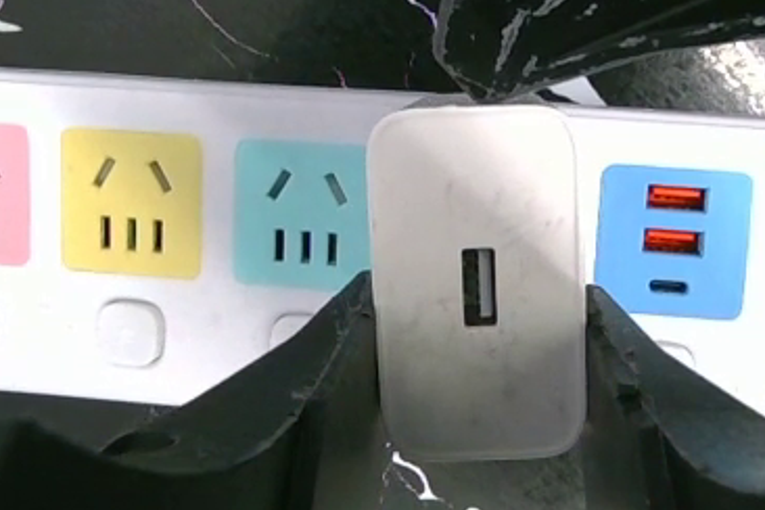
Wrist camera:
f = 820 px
From the middle of the image, which direction, right or left, should a sideways sweep go so that it reaches the border having never met the white power strip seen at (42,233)?
(1) left
(2) right
(2) right
Tap the blue USB block seen at (674,224) on its side farthest from the white power strip. Does it scoot right or left as the camera sees it?
(1) right
(2) left
(2) left
